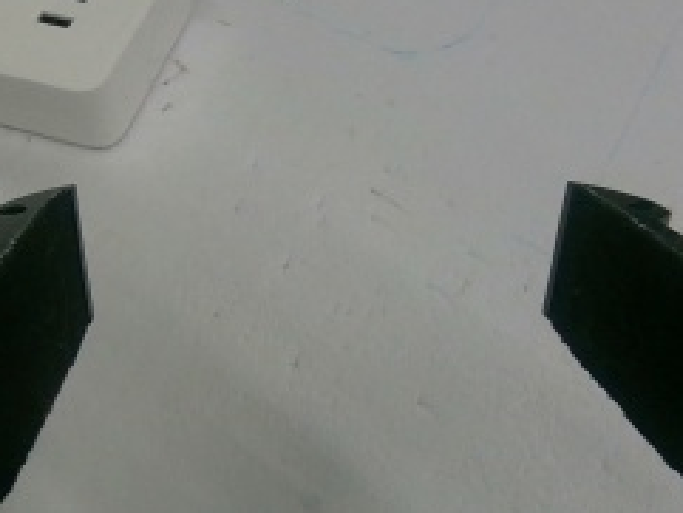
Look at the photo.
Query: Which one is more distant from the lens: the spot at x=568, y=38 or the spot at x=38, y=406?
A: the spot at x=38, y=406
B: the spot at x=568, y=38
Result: B
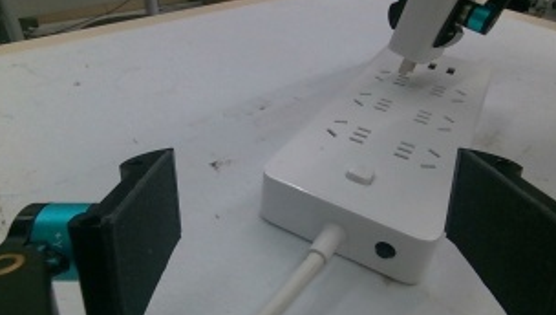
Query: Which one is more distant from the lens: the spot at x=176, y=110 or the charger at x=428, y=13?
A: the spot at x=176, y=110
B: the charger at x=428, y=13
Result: A
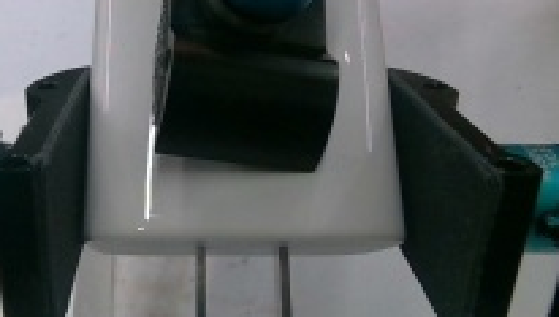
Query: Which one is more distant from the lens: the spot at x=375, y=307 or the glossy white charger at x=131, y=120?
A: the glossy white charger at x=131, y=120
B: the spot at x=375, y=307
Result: B
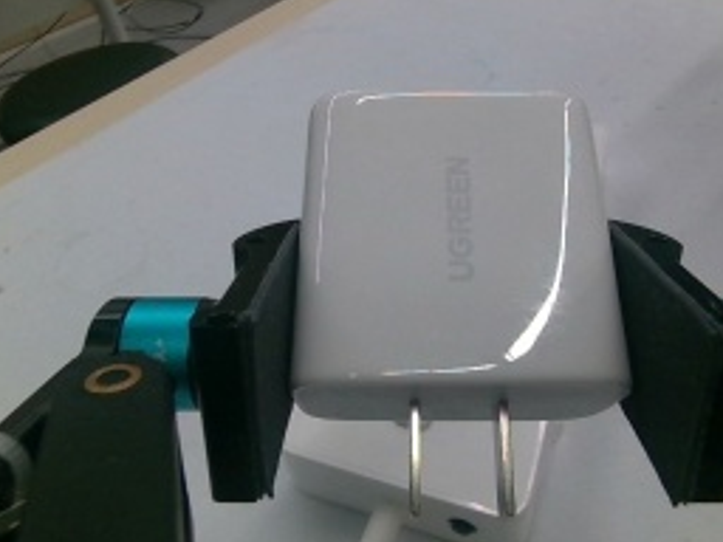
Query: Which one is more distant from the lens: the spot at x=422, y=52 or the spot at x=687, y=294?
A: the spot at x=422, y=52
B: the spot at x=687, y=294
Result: A
